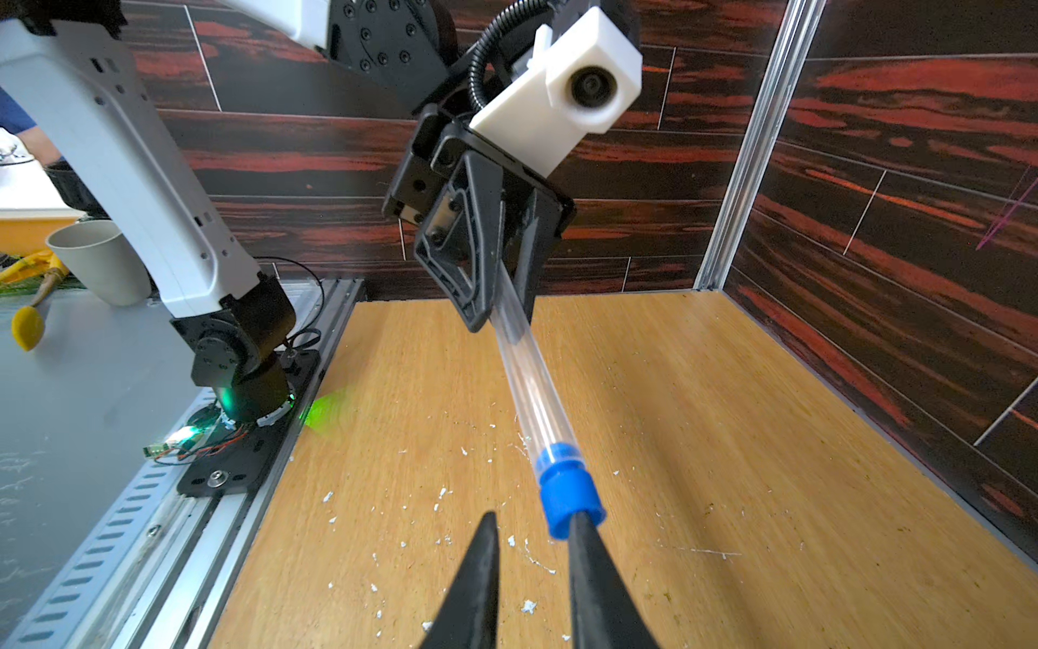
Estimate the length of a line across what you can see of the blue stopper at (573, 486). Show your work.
Physical span ≈ 1.5 cm
Endpoints: (541, 499), (592, 479)
Span in pixels = √((592 - 541)² + (499 - 479)²) = 55 px
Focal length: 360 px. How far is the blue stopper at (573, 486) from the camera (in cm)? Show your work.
Distance = focal length · physical span / span in pixels = 360 · 1.5 / 55 = 9.8 cm
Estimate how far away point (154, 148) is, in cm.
28.2
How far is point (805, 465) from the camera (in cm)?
41.6
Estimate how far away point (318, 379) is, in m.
0.486
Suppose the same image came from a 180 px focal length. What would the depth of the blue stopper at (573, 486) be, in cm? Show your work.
Distance = focal length · physical span / span in pixels = 180 · 1.5 / 55 = 4.9 cm
